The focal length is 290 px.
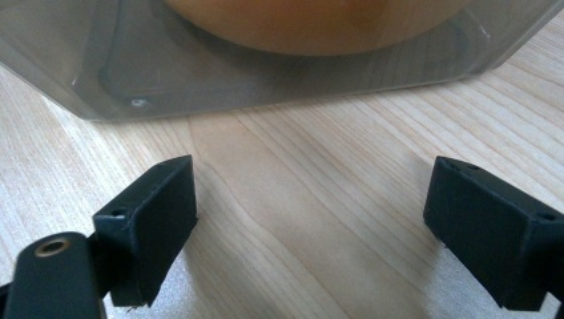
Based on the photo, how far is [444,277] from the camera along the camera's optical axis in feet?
0.299

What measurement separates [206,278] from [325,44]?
85 mm

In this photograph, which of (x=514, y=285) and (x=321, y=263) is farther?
(x=321, y=263)

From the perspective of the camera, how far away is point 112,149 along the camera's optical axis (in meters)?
0.115

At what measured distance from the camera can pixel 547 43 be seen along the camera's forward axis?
139 millimetres

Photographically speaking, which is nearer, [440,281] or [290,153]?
[440,281]

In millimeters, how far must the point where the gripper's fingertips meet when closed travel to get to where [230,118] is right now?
39

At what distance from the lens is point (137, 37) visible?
0.081 meters

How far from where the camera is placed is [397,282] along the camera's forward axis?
91mm

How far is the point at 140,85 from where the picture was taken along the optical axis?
99 mm

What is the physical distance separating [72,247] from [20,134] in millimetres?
95

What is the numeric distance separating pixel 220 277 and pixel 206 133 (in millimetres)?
56

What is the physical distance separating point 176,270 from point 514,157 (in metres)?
0.130

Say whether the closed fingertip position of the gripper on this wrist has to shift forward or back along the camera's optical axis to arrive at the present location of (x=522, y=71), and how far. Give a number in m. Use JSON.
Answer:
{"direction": "forward", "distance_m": 0.019}

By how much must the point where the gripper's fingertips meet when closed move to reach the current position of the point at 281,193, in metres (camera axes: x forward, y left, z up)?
(-0.007, 0.009, -0.006)

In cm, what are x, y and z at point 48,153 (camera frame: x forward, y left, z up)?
(11.4, 9.3, 0.2)

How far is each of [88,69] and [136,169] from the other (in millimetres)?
42

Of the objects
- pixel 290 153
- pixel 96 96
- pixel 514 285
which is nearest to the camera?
pixel 514 285

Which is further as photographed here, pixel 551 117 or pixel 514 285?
pixel 551 117

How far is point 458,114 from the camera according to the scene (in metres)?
0.120

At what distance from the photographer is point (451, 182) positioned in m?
0.078

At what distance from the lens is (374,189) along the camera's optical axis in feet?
0.346

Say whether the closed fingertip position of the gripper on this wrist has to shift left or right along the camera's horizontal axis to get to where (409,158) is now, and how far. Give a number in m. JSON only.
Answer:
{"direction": "right", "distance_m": 0.040}

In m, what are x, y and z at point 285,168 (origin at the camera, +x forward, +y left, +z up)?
(0.110, -0.001, -0.003)

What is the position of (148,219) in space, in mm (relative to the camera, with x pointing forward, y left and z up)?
(64, 30, -14)

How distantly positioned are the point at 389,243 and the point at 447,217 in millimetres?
23

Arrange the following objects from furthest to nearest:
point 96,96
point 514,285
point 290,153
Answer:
point 290,153 → point 96,96 → point 514,285
